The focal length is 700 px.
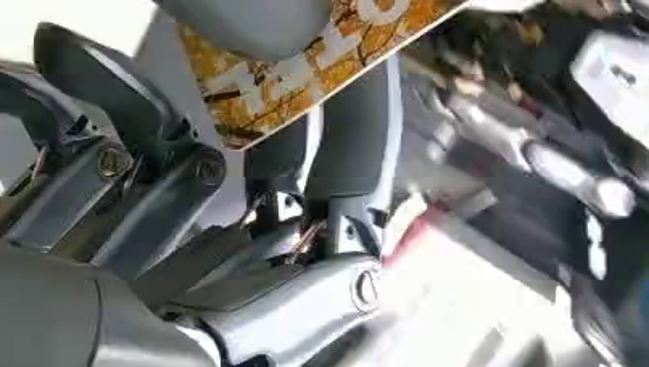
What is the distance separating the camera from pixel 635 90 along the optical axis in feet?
6.412

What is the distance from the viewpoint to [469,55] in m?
2.257

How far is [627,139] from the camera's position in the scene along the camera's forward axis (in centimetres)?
199.3

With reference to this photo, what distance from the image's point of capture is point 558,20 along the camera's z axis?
2107mm

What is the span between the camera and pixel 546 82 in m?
2.084

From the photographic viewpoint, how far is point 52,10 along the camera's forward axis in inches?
21.62

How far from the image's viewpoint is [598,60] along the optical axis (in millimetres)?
1975
